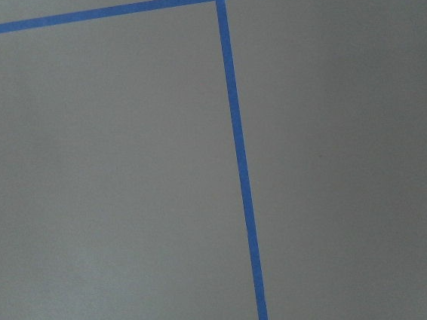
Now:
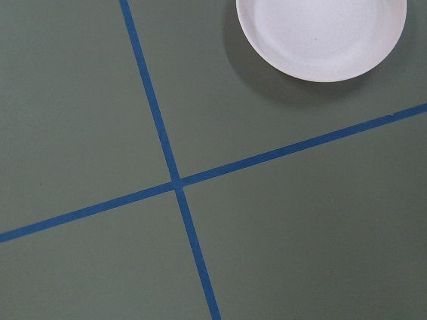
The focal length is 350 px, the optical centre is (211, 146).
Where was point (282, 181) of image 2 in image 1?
[335, 10]
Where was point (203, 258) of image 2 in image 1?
[234, 81]
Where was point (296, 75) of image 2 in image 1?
out of view
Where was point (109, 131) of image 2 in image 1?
out of view
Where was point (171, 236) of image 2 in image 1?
[204, 51]
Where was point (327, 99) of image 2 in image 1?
out of view
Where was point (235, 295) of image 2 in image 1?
[261, 124]
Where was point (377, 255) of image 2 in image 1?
[422, 107]
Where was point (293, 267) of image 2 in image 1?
[329, 105]
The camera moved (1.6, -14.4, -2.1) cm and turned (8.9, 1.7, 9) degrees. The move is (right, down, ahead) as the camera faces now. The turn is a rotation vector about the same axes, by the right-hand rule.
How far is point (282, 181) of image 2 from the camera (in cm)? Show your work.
Same point in image 1: (335, 10)
Lens distortion: small
With the camera's turn undone = (335, 10) rotated by (-8.9, -1.7, -9) degrees = (300, 55)
Parallax in y = 55 - 181 = -126 px
Pixels from centre = 55 - 146 = -91 px
Depth = (focal length · move down - pixels from centre · move ahead) / parallax = (350 · (-14.4) - (-91) · (-2.1)) / (-126) = (-5040 - 191.1) / (-126) = -5231.1 / (-126) = 41.5 cm
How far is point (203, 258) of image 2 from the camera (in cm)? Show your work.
Same point in image 1: (234, 81)
Lens distortion: small
With the camera's turn undone = (234, 81) rotated by (-8.9, -1.7, -9) degrees = (217, 134)
Parallax in y = 134 - 258 = -124 px
Pixels from centre = 134 - 146 = -12 px
Depth = (focal length · move down - pixels from centre · move ahead) / parallax = (350 · (-14.4) - (-12) · (-2.1)) / (-124) = (-5040 - 25.2) / (-124) = -5065.2 / (-124) = 40.8 cm
